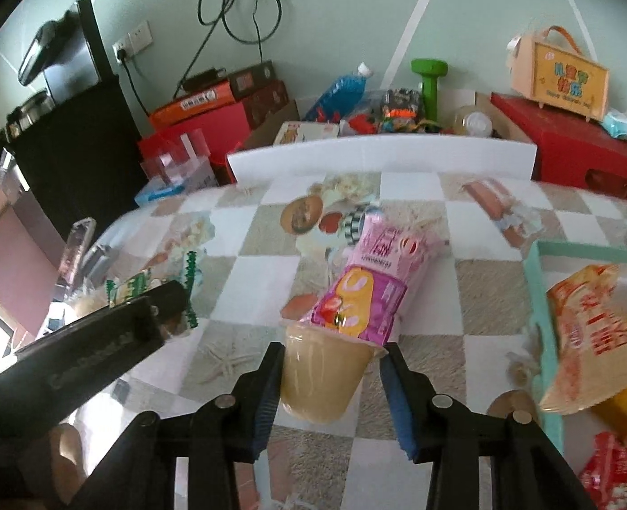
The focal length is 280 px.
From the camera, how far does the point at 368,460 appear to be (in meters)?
0.112

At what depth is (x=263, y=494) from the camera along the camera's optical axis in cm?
10.6

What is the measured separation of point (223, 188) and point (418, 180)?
0.764 feet

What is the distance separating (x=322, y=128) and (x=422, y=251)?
34.3 centimetres

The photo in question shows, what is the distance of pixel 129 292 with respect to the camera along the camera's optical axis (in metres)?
0.148

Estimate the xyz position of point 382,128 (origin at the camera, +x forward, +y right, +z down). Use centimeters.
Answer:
(41.5, 11.1, -21.2)

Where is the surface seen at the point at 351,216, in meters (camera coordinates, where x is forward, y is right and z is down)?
(0.245, 0.034, -0.035)

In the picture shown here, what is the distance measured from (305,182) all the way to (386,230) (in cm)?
14.5

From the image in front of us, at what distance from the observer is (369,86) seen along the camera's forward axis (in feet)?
1.696

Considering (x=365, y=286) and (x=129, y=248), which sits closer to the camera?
(x=365, y=286)

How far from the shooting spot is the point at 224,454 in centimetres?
5.1

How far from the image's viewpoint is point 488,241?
194 mm

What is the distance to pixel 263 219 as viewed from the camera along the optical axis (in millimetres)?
270

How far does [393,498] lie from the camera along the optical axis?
93 mm

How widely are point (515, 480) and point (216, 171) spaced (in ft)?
1.908

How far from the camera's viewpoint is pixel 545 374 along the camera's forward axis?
0.106 metres

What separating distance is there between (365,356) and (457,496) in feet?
0.215

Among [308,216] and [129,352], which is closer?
[129,352]

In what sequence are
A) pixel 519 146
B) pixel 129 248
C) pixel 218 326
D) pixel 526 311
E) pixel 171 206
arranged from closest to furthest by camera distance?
pixel 526 311 < pixel 218 326 < pixel 519 146 < pixel 129 248 < pixel 171 206

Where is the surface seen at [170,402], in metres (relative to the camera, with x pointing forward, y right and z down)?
(0.157, -0.104, 0.101)

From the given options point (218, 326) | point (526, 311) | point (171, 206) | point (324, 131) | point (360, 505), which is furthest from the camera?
point (324, 131)

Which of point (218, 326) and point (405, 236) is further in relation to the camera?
point (218, 326)

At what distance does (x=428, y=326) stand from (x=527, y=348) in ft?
0.233
